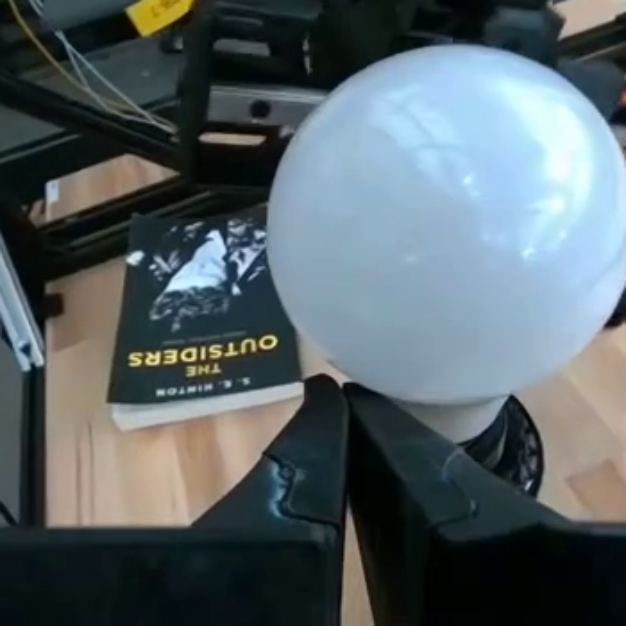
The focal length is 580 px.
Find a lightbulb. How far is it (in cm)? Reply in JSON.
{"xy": [453, 195], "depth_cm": 8.2}
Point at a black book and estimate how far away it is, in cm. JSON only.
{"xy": [206, 360], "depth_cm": 43.0}
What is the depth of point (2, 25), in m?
2.830
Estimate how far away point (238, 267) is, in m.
0.498
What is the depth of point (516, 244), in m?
0.082
